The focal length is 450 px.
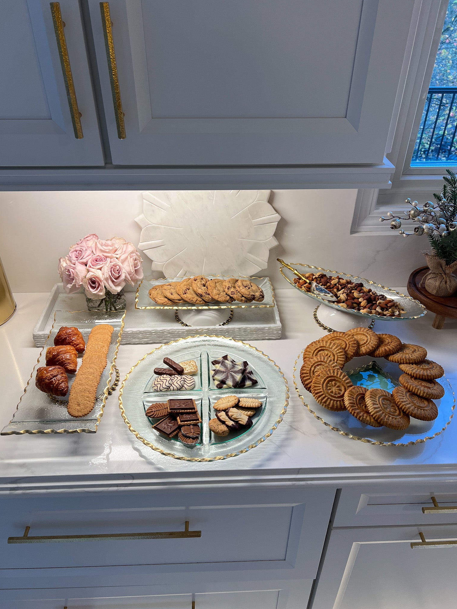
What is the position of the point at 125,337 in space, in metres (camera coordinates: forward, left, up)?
(1.23, 0.28, -0.09)

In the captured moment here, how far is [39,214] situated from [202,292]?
20.7 inches

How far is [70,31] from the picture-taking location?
0.74m

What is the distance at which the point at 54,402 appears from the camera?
101 centimetres

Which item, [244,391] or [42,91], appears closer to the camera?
[42,91]

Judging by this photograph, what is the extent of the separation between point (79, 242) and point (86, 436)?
0.54 metres

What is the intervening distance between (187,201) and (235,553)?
92cm

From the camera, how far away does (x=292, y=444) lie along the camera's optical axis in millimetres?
982

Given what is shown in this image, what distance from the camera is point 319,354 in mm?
1078

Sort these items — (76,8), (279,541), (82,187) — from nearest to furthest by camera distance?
(76,8), (82,187), (279,541)

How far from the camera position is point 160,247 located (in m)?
1.33

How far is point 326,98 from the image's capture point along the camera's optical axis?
81cm

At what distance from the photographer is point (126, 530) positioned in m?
1.01

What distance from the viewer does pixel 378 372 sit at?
113cm

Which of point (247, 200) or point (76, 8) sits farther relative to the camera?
point (247, 200)

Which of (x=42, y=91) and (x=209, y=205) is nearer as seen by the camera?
(x=42, y=91)

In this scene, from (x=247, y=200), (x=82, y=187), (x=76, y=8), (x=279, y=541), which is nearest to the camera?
(x=76, y=8)

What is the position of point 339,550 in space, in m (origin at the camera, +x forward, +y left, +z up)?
(1.09, -0.27, -0.60)

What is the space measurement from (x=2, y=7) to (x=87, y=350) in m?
0.72

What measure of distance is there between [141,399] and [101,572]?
1.44ft

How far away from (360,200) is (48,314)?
96cm

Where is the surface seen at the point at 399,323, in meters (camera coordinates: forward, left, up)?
(1.32, -0.50, -0.06)

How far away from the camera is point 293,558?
1087mm
